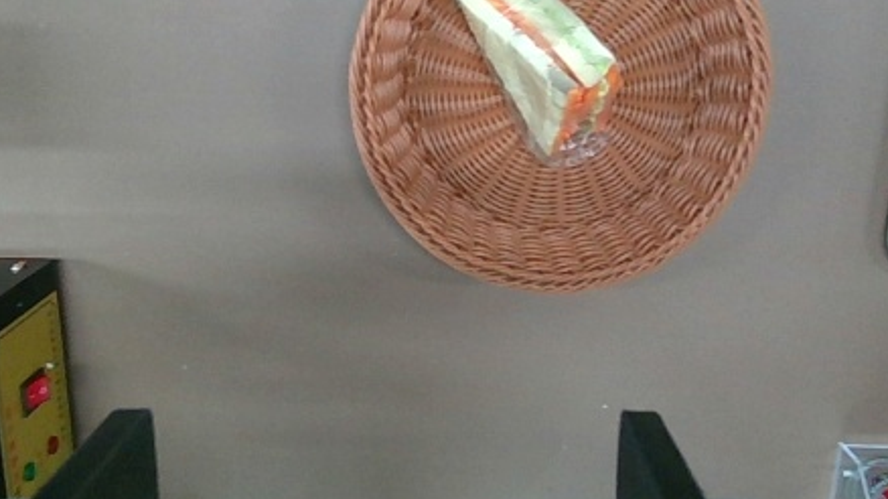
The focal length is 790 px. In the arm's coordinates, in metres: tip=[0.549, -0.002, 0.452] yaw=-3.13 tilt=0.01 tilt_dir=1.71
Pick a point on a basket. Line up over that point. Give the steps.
Basket: pixel (408, 122)
Spot straight below the gripper: (431, 138)
Gap right in the image: about -0.017 m
Gap up in the image: about 0.012 m
Image right, in the arm's axes = (cos(yaw), sin(yaw)) = (cos(-3.13), sin(-3.13)) = (-1.000, -0.012)
Image up, in the arm's axes = (-sin(yaw), cos(yaw)) = (0.012, -1.000)
Move = gap right * image right + gap up * image up = -0.017 * (-1.000, -0.012) + 0.012 * (0.012, -1.000) = (0.017, -0.012) m
New position = tip + move = (0.549, -0.002) + (0.017, -0.012) = (0.566, -0.014) m
Distance to move = sqrt(0.017^2 + (-0.012)^2) = 0.021 m
Lined up to begin with (within 0.02 m)? 0.021 >= 0.02, so no
